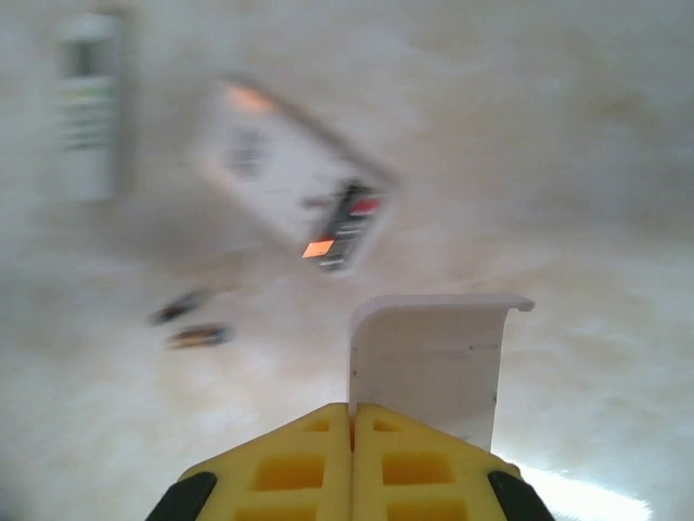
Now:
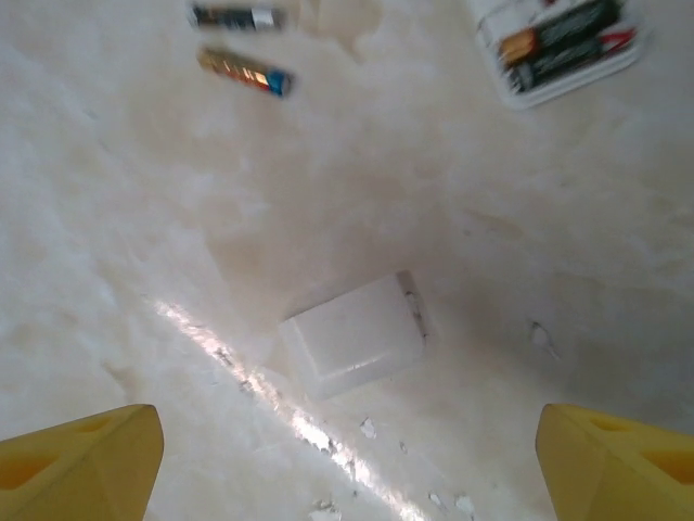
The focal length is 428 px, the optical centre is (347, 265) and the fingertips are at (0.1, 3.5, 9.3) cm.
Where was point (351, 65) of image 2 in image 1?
[249, 299]
